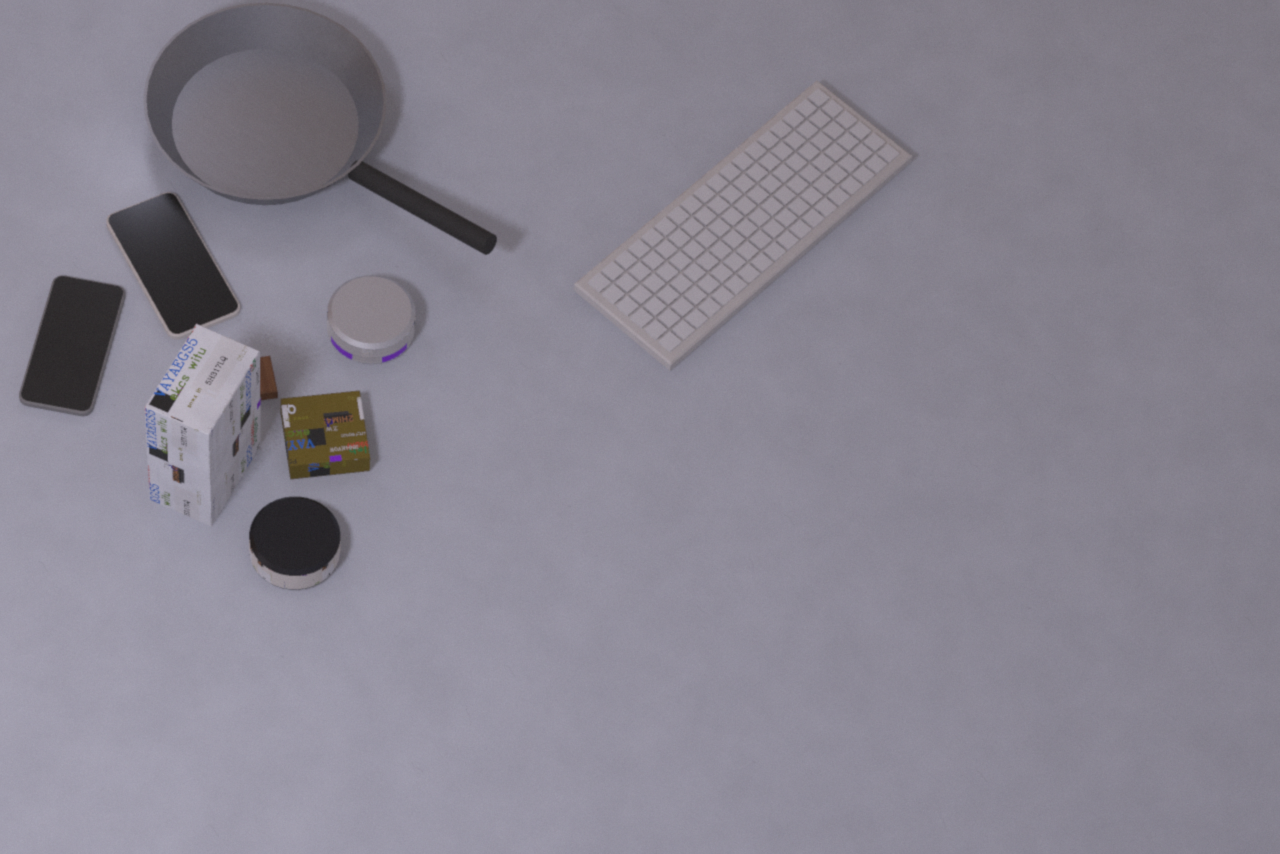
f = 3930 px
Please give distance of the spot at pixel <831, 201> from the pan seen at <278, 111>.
0.56 meters
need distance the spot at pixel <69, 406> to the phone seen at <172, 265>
0.19 meters
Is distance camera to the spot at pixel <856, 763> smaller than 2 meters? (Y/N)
N
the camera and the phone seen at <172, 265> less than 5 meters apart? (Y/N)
Y
